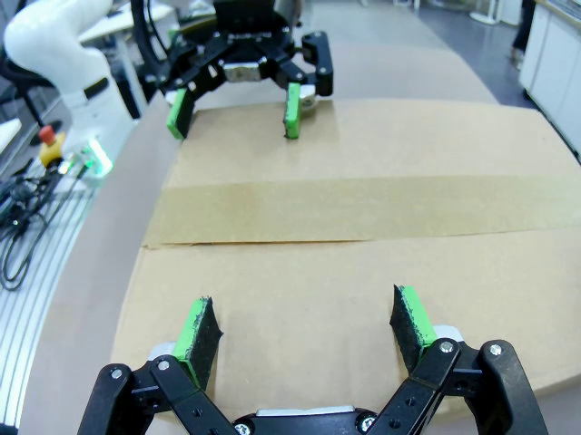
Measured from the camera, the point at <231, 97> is 498 millimetres away.
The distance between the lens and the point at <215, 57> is 254 millimetres.
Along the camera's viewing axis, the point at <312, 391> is 127 millimetres out.
